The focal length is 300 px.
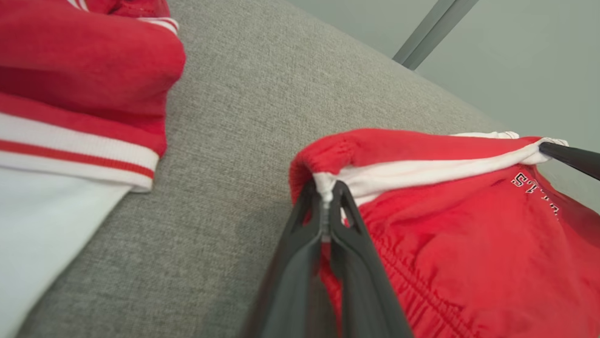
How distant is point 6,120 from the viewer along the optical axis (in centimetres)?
8.6

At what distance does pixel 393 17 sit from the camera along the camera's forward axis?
0.542 metres

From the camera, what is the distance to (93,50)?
0.088 metres

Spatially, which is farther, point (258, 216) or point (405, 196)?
point (405, 196)

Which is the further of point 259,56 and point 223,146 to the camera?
point 259,56

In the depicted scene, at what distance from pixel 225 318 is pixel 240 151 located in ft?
0.224

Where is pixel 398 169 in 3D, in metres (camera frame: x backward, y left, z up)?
(-0.147, -0.050, 0.000)

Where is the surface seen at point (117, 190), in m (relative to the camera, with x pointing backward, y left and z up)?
(-0.097, 0.059, -0.007)

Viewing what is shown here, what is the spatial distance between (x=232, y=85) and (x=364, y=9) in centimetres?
47.3

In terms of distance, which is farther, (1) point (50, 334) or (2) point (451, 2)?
(2) point (451, 2)

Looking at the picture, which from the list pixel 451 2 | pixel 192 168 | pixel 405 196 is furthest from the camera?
pixel 451 2

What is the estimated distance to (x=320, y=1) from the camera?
0.520 metres

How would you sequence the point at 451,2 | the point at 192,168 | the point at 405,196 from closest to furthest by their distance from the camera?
1. the point at 192,168
2. the point at 405,196
3. the point at 451,2

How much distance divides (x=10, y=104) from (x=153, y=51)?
4.4 centimetres

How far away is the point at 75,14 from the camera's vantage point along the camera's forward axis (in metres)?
0.088

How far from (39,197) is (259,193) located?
0.232 feet

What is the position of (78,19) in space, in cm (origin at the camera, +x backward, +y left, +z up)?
(-8.7, 6.4, 4.3)

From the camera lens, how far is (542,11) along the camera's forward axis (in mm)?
511

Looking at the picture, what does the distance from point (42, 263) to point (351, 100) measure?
177 mm

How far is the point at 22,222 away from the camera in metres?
0.082

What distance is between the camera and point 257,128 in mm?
146

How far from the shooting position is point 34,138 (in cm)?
8.9

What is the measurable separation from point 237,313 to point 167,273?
0.085ft
